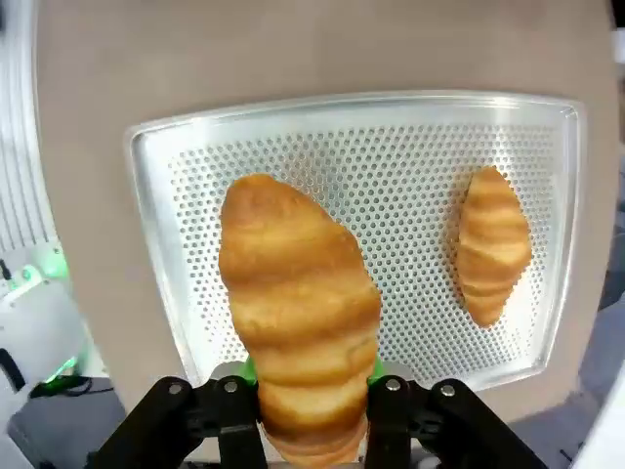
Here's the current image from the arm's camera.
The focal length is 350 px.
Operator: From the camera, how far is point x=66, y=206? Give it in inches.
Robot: 11.1 inches
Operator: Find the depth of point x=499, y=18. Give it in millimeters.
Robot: 237 millimeters
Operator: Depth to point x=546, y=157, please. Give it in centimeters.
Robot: 27.8 centimeters
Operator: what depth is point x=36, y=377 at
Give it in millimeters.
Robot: 353 millimeters
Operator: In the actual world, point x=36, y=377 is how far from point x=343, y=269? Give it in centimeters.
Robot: 49.1 centimeters
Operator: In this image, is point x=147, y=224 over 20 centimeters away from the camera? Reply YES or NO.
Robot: YES
